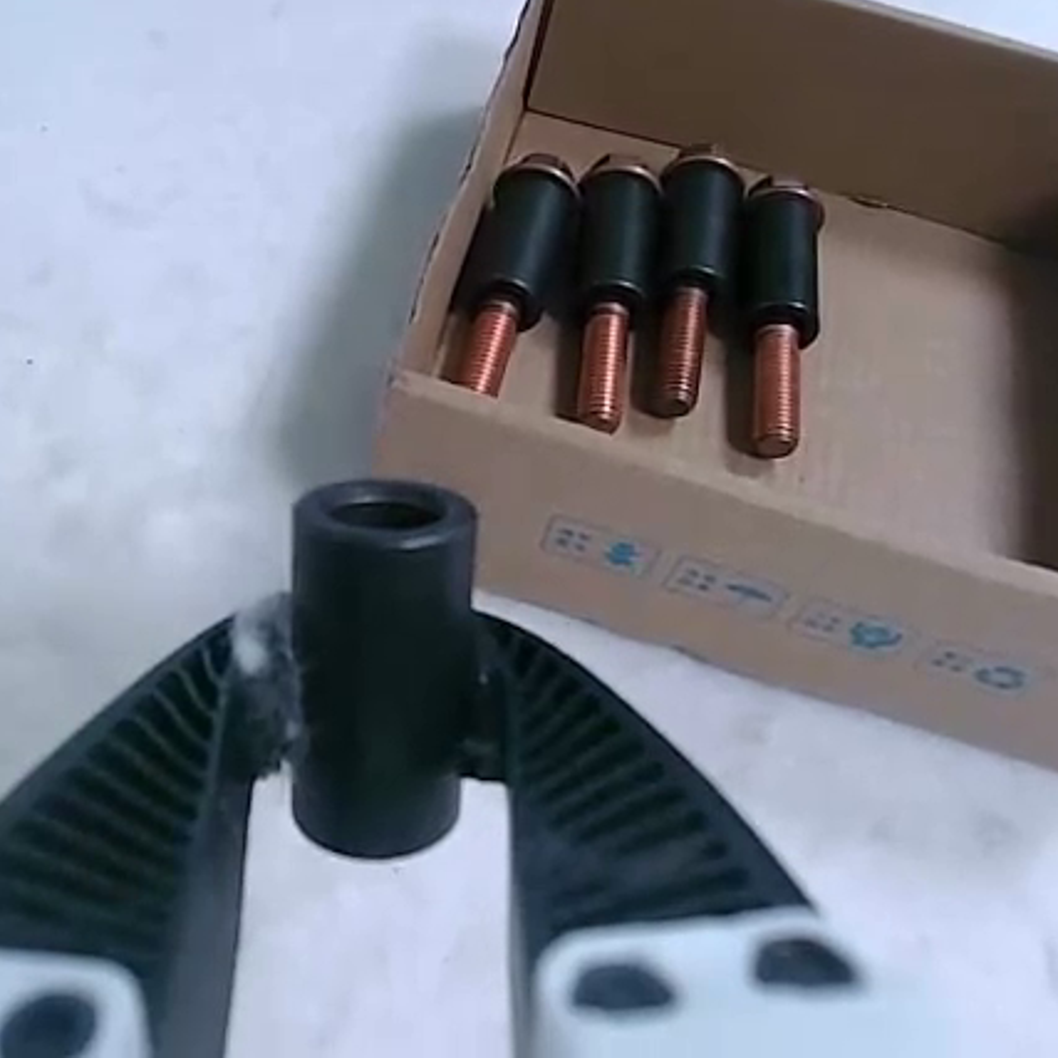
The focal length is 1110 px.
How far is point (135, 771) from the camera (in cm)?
10.2
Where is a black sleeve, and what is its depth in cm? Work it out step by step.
Location: (380, 662)
Endpoints: (381, 858), (387, 482)
Size in the image = √((387 − 381)² + (858 − 482)²) = 376 px
Real size ≈ 4.2 cm
Distance = focal length × real size / size in the image = 1110 × 4.2 / 376 = 12.4 cm
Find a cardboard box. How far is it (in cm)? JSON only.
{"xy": [1007, 650], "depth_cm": 17.4}
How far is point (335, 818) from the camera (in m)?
0.123
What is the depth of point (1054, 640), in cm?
16.9
